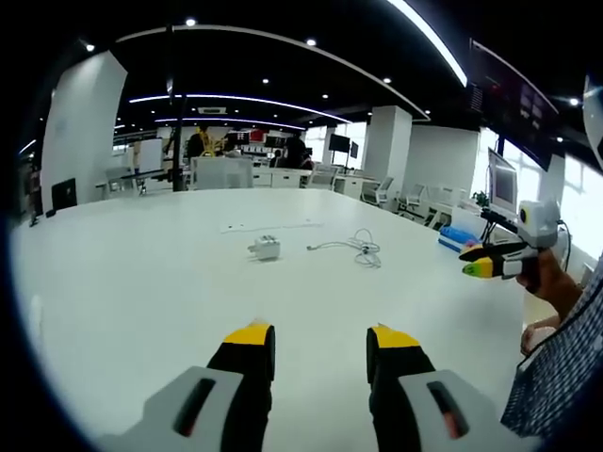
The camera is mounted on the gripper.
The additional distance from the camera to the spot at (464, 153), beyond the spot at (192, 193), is 252 cm.
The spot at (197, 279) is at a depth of 26 cm.
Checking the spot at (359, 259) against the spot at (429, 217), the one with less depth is the spot at (359, 259).
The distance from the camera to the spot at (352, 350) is 18 cm.
